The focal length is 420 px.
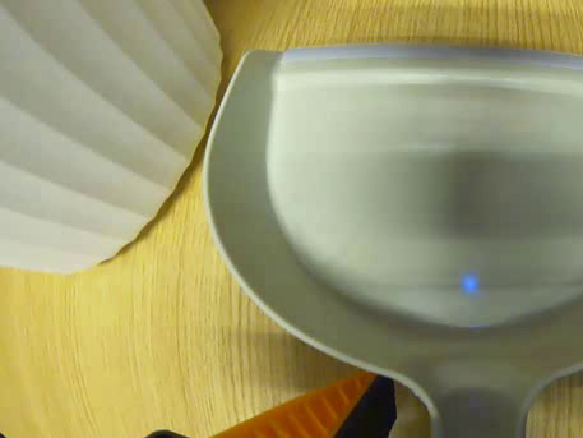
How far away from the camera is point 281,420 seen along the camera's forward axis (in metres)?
0.100

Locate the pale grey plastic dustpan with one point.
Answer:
[458, 175]

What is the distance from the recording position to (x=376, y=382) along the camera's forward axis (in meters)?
0.112

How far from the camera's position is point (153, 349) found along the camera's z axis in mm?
191

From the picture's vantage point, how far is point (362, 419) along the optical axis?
3.91 inches

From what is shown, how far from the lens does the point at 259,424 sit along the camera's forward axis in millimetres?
99
